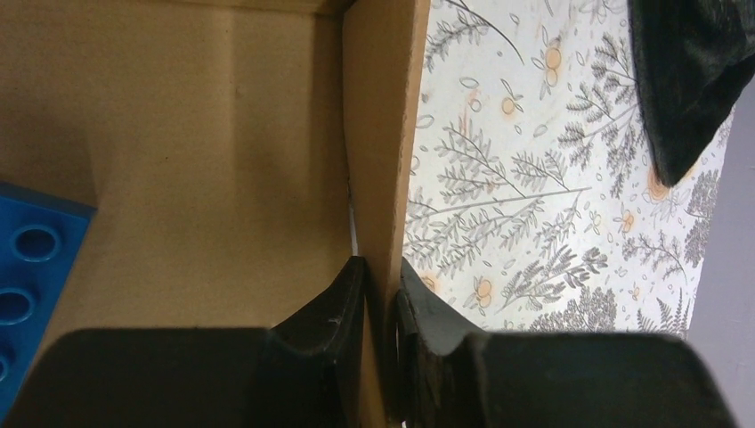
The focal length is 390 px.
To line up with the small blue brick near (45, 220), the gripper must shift left.
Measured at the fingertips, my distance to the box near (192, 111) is 8.4 centimetres.
